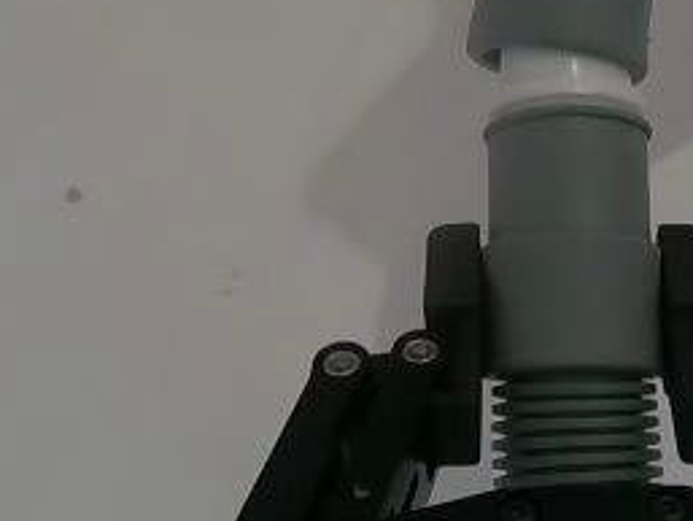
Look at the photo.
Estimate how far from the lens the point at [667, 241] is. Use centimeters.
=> 15.5
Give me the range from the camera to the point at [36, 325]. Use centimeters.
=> 34.5
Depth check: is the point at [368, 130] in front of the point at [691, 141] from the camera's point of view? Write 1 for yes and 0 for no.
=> 0
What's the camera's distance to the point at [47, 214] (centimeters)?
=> 35.4
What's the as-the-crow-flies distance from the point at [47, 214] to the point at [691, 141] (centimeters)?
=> 20.2
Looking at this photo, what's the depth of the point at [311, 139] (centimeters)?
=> 32.3
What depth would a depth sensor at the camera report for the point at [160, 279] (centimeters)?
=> 33.2
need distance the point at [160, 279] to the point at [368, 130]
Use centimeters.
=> 7.6
